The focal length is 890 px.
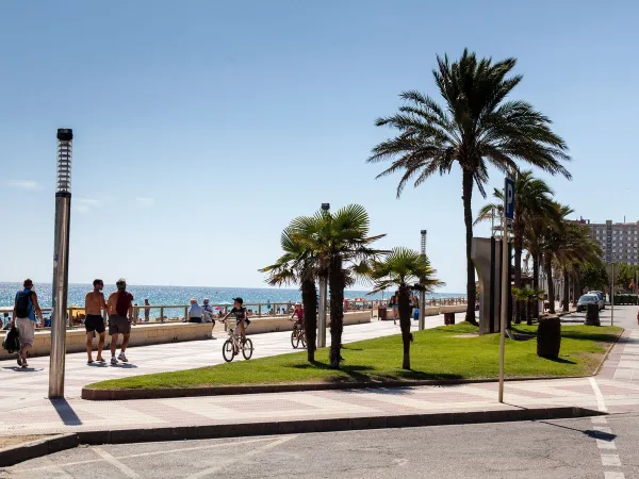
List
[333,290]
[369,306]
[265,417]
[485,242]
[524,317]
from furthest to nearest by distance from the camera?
1. [369,306]
2. [524,317]
3. [485,242]
4. [333,290]
5. [265,417]

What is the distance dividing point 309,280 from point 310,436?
28.6 feet

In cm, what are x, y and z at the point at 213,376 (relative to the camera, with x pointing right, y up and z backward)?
(-180, -232, -1505)

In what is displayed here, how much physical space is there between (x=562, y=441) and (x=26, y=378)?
10.2 meters

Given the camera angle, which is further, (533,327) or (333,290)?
(533,327)

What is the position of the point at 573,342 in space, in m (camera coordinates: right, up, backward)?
(8.03, -3.25, -28.08)

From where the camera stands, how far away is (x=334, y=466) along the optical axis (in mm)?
8516

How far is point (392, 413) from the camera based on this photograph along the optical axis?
38.4ft

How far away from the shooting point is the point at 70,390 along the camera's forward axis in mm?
14375

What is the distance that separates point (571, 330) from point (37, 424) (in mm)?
27819

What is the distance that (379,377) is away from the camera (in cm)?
1625

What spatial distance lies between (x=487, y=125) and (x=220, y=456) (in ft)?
94.2

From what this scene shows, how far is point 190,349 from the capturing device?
2592 cm

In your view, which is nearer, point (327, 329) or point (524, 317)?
point (327, 329)

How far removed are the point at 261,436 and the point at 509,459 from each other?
2.90 m

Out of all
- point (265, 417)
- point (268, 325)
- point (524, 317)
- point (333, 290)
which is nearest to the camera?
point (265, 417)

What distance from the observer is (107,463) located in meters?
8.56

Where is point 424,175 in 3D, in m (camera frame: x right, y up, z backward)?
(4.59, 2.82, -38.84)

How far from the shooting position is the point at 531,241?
56750 millimetres

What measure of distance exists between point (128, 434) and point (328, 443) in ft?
7.29

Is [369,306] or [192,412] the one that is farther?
[369,306]

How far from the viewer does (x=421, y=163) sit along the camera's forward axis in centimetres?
3831

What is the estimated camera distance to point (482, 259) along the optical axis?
2969cm
